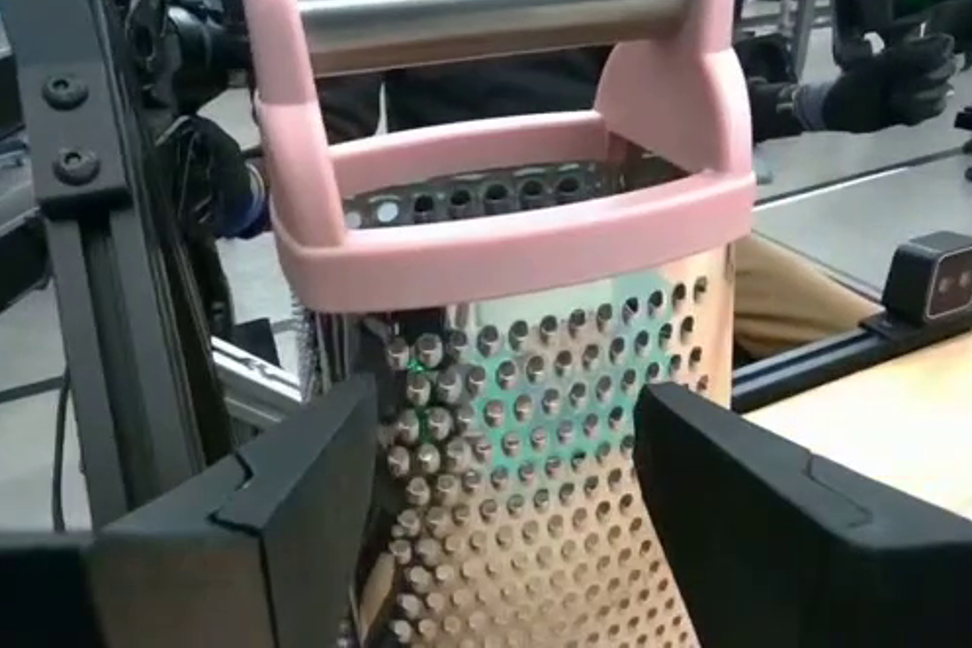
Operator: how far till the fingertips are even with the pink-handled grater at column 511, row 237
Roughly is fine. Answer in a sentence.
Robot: In the pointing direction, the distance still to close between the jaws and the pink-handled grater at column 511, row 237 is 3 cm.
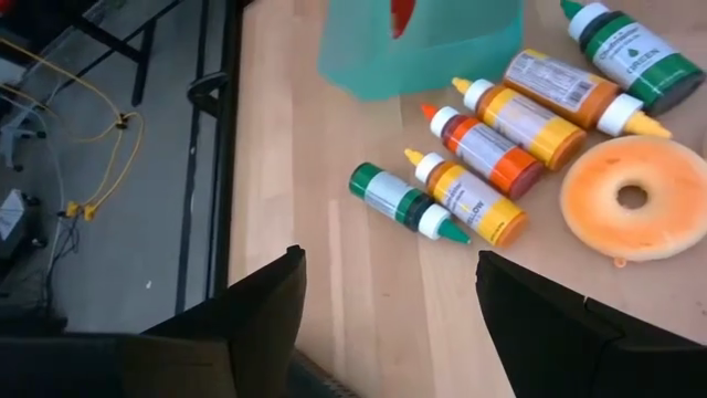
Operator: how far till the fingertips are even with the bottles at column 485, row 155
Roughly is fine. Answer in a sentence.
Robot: In the pointing direction, the distance still to close between the jaws and the bottles at column 485, row 155 is 18 cm.
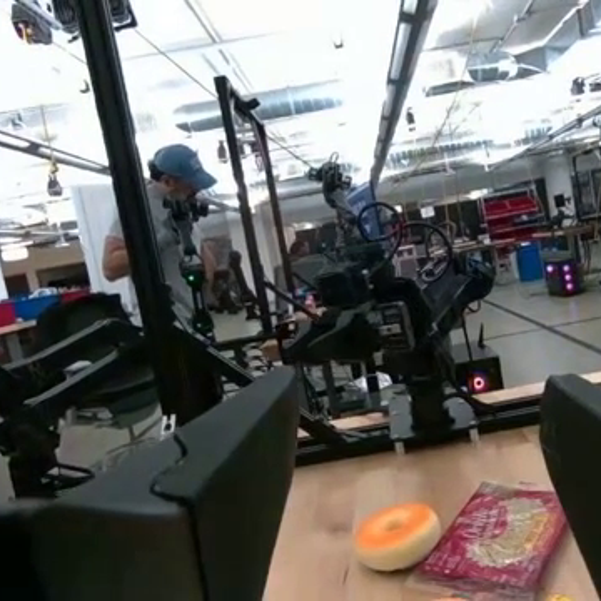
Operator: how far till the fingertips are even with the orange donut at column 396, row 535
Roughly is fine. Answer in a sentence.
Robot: In the pointing direction, the distance still to close between the jaws and the orange donut at column 396, row 535 is 29 cm.
